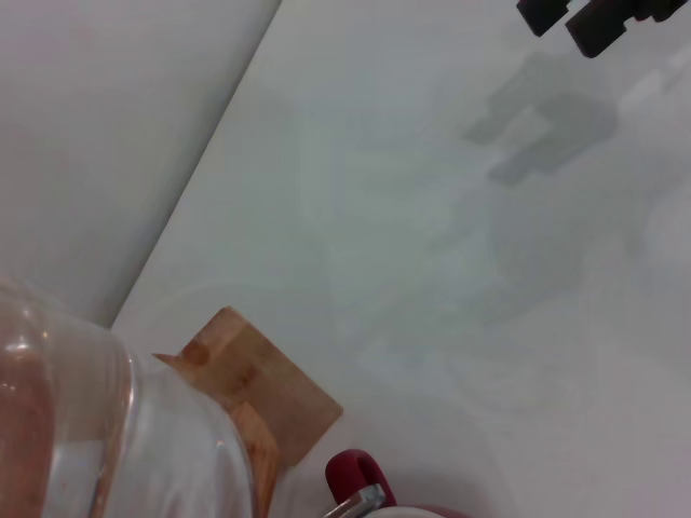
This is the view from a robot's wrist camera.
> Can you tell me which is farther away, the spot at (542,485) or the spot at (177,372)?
The spot at (542,485).
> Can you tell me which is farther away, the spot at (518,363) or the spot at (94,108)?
The spot at (94,108).
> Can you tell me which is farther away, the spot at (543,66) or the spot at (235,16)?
The spot at (235,16).
